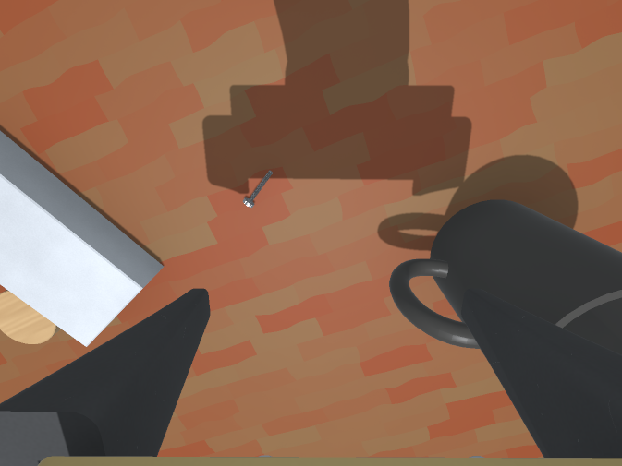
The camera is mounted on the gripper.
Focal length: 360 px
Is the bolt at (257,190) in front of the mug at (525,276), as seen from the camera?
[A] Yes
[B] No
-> [B] No
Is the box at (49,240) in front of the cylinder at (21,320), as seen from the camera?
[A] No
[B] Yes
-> [B] Yes
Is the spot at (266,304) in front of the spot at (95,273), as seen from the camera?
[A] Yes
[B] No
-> [B] No
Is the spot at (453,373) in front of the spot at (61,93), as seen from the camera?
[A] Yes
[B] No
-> [B] No
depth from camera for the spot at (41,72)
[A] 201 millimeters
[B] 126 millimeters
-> [A] 201 millimeters
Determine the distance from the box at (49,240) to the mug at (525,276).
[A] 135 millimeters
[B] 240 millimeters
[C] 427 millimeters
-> [B] 240 millimeters
